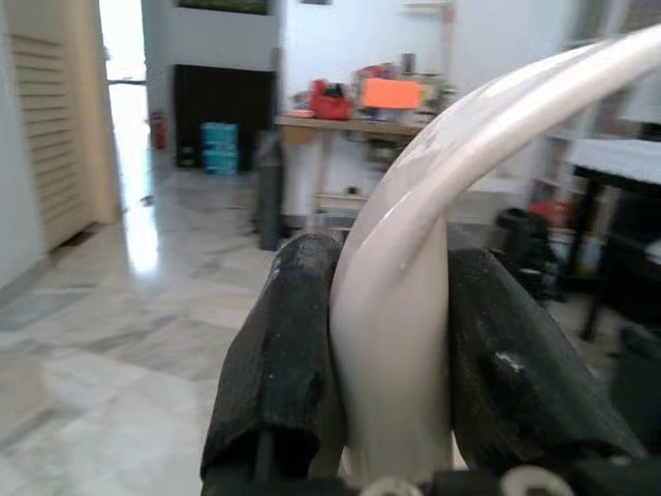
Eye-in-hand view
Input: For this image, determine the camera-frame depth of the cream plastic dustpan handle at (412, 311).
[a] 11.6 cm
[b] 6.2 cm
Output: b
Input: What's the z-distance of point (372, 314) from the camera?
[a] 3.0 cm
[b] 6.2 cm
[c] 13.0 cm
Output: b
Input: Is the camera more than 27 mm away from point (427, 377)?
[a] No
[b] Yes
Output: b
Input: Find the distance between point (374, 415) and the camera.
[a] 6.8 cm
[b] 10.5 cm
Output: a
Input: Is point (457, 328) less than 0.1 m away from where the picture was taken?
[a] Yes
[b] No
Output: a
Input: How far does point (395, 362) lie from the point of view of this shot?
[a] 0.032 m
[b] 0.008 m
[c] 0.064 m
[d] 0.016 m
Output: c
